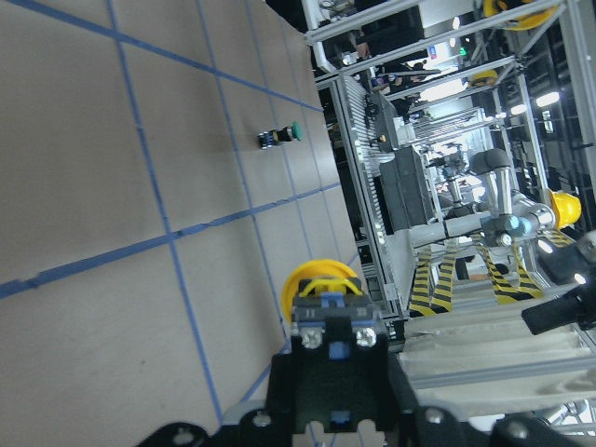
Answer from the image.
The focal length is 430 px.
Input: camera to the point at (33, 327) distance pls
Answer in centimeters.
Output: 32.7 cm
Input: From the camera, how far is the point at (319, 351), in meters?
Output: 0.131 m
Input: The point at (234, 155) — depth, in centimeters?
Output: 72.1 cm
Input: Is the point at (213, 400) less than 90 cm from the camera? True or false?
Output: true
